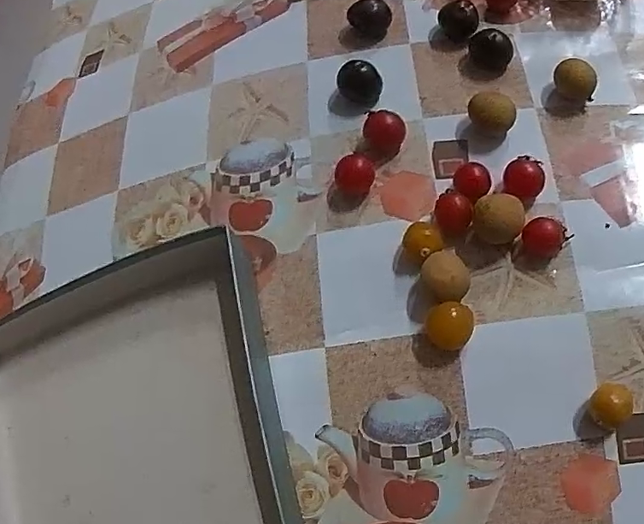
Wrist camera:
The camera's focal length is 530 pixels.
Input: How far away from the viewer does point 181,83 sit?
(a) 0.079 metres (b) 0.359 metres (c) 0.168 metres
Output: b
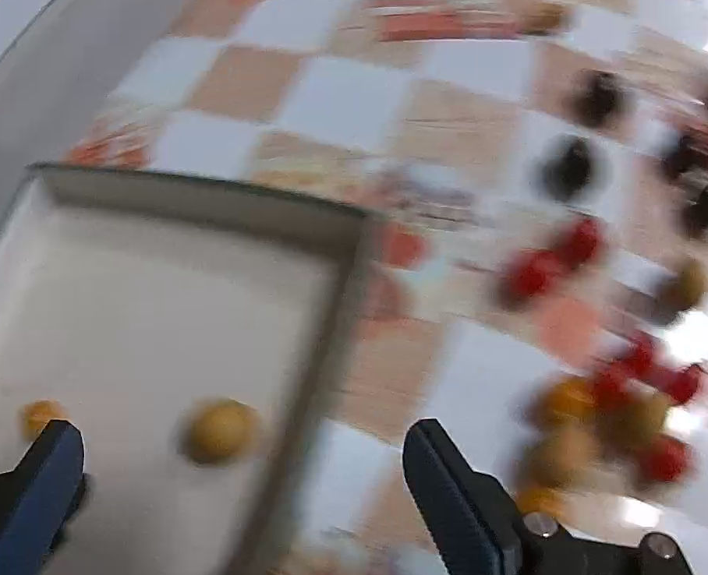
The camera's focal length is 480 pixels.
Input: How far away from the viewer does point 575,7 sit?
(a) 0.181 metres (b) 0.271 metres (c) 0.121 metres (d) 0.081 metres
Output: b
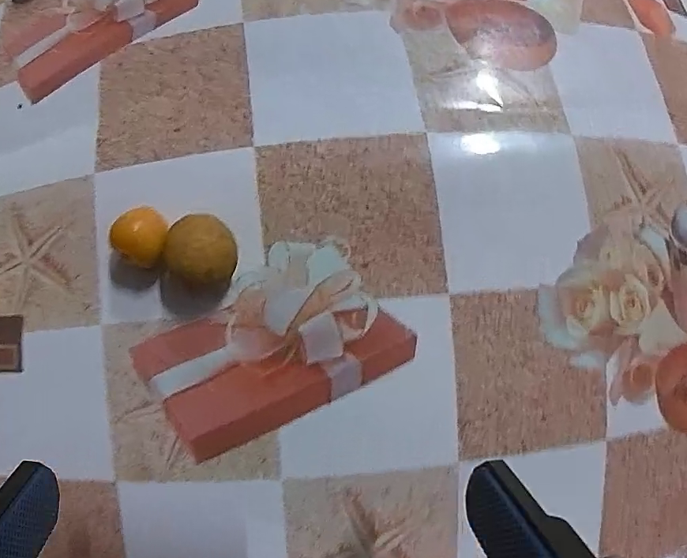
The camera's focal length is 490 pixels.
Input: How far away from the viewer does point 9,530 sit?
(a) 0.038 metres (b) 0.012 metres (c) 0.068 metres (d) 0.021 metres
Output: c
